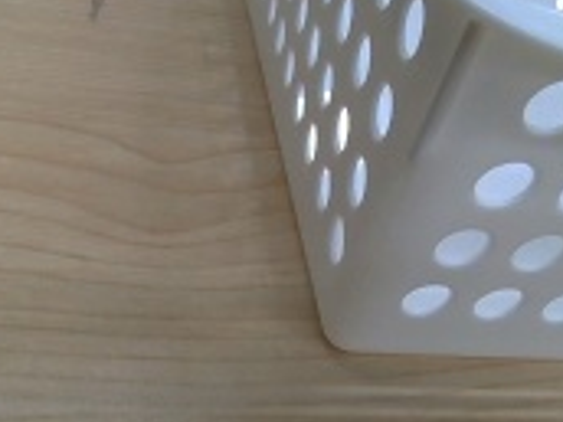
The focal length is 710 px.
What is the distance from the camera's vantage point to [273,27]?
0.683ft

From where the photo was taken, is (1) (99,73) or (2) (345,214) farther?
(1) (99,73)

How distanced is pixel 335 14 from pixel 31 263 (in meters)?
0.081

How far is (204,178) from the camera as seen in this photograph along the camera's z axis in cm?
18.0

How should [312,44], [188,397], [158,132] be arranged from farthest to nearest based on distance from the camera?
[158,132] > [312,44] > [188,397]

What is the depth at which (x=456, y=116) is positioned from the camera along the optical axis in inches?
3.93

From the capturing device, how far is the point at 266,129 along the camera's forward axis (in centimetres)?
20.1

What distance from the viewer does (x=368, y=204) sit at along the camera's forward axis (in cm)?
12.5

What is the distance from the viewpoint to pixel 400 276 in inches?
5.06

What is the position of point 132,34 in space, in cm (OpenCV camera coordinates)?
(-4.7, -5.5, 22.2)

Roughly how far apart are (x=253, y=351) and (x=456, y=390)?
0.143ft

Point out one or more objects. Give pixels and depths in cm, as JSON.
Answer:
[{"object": "basket", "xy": [518, 184], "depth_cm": 11.3}]

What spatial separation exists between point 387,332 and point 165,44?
0.408 ft

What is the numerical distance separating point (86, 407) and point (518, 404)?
0.090 meters

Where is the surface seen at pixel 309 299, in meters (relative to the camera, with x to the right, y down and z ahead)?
(0.006, 0.020, 0.159)

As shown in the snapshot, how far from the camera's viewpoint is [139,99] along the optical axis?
0.649 ft

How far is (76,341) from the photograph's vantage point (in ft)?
0.446

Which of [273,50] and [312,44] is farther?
[273,50]
